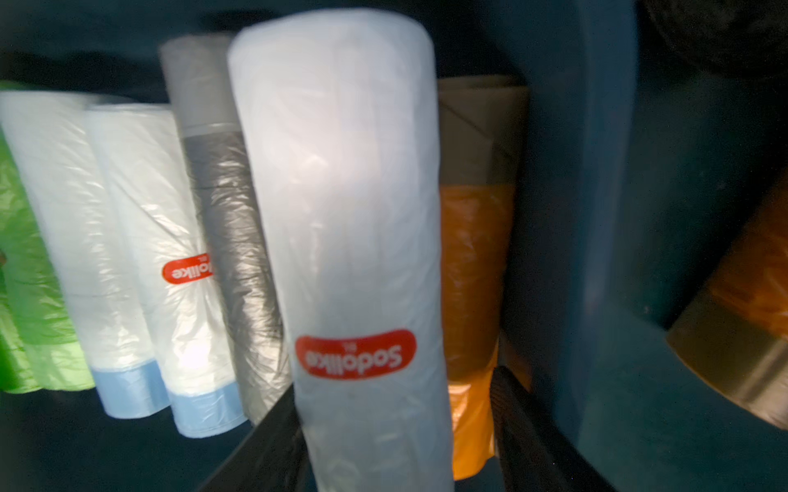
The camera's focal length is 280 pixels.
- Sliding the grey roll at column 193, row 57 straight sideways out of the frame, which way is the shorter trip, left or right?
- left
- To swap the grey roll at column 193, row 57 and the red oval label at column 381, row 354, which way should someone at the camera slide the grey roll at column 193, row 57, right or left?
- right
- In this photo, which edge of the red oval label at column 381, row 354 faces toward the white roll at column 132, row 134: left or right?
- left
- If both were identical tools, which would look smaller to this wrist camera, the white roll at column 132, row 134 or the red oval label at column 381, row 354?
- the white roll
